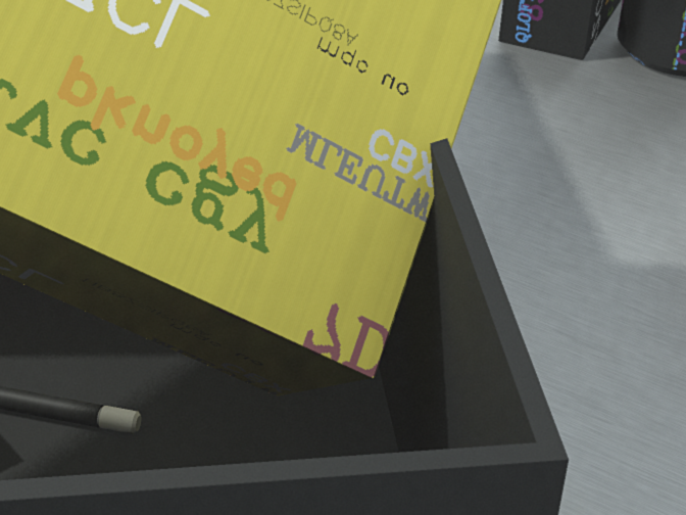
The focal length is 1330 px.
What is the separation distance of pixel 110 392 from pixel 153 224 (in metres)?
0.141

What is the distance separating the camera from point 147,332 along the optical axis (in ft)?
1.197

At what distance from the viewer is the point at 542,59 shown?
2.127ft

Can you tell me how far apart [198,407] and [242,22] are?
151 mm

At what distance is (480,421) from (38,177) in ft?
0.377

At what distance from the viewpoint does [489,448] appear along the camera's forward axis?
257mm

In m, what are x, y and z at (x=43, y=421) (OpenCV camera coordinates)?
(-0.096, 0.052, 0.427)

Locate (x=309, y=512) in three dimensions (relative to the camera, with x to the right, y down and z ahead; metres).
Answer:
(-0.006, 0.049, 0.254)

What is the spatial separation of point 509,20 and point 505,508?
16.85 inches

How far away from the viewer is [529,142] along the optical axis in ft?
1.917

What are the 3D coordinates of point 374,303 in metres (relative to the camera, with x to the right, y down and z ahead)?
(0.008, 0.012, 0.334)

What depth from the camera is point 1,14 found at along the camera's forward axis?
0.305m

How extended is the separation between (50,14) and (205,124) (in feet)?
0.144

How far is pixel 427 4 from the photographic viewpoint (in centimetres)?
35.5

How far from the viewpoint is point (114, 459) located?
1.360 feet

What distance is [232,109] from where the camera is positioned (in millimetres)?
326

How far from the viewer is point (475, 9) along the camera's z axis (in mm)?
361

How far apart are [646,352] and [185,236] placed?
21.6 centimetres
